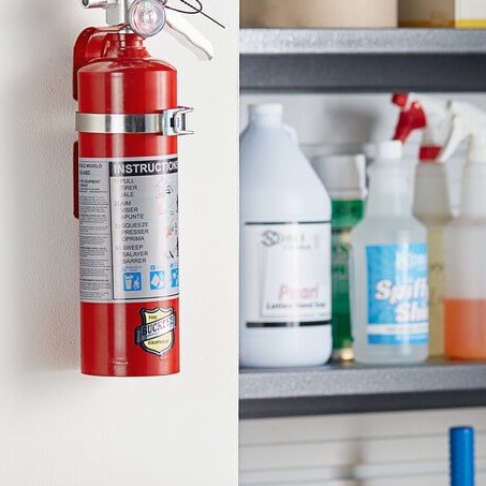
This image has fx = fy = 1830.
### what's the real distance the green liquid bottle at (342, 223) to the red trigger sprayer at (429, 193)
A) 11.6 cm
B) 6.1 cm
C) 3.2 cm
A

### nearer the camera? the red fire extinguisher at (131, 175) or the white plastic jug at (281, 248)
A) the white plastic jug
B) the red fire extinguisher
B

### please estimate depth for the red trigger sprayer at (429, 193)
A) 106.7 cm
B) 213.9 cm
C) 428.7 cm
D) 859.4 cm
B

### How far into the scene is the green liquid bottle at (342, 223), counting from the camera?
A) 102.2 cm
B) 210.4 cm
B

